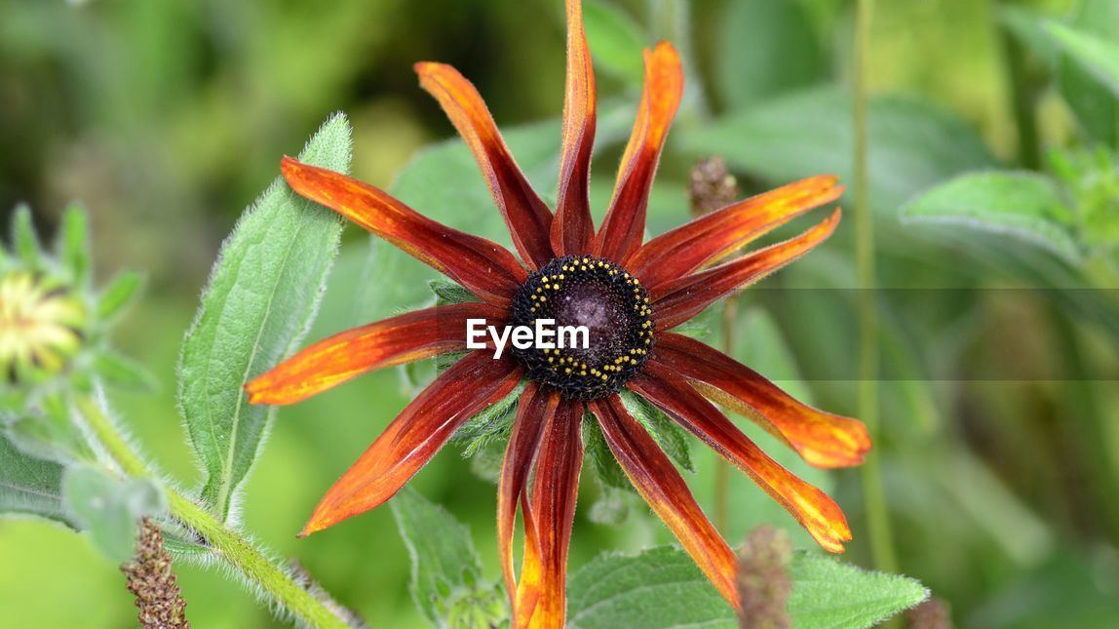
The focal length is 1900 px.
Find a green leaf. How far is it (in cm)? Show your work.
Position in the image: (256, 317)
Edge pixels: (204, 496), (338, 114)
Apparent size = sqrt((338 - 204)**2 + (496 - 114)**2) = 405 px
Real size ~ 5.2 cm
Distance = focal length * real size / apparent size = 1900 * 5.2 / 405 = 24.4 cm
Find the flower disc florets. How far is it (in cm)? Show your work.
Position in the image: (597, 315)
Edge pixels: (562, 256), (609, 394)
Apparent size = sqrt((609 - 562)**2 + (394 - 256)**2) = 146 px
Real size ~ 1.9 cm
Distance = focal length * real size / apparent size = 1900 * 1.9 / 146 = 24.7 cm
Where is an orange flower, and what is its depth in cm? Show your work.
Position in the image: (592, 373)
Edge pixels: (417, 68), (736, 603)
Apparent size = sqrt((736 - 417)**2 + (603 - 68)**2) = 623 px
Real size ~ 7.9 cm
Distance = focal length * real size / apparent size = 1900 * 7.9 / 623 = 24.1 cm
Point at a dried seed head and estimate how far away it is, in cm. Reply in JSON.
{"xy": [766, 620], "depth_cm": 20.2}
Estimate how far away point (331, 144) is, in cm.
24.0
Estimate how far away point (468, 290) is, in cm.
24.2
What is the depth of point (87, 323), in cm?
21.1
